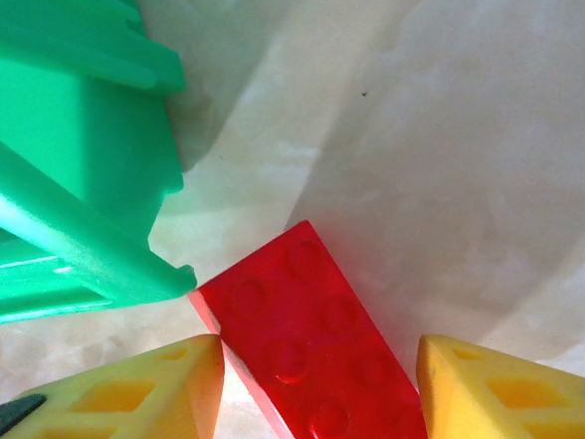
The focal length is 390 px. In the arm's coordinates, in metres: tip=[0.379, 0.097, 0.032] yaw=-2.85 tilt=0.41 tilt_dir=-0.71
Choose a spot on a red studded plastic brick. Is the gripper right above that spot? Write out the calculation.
Red studded plastic brick: pixel (313, 351)
Where the gripper would land: (321, 354)
Error right in the picture ≈ -0.002 m
Error up in the picture ≈ 0.002 m
Picture right, in the arm's axes = (cos(yaw), sin(yaw)) = (cos(-2.85), sin(-2.85)) = (-0.958, -0.287)
Picture up, in the arm's axes = (-sin(yaw), cos(yaw)) = (0.287, -0.958)
Move = error right * picture right + error up * picture up = -0.002 * (-0.958, -0.287) + 0.002 * (0.287, -0.958) = (0.002, -0.001) m
Target = tip + move = (0.379, 0.097) + (0.002, -0.001) = (0.381, 0.096) m
Distance to move = sqrt(0.002^2 + (-0.001)^2) = 0.002 m
Lined up (within 0.02 m)? 0.002 < 0.02, so yes
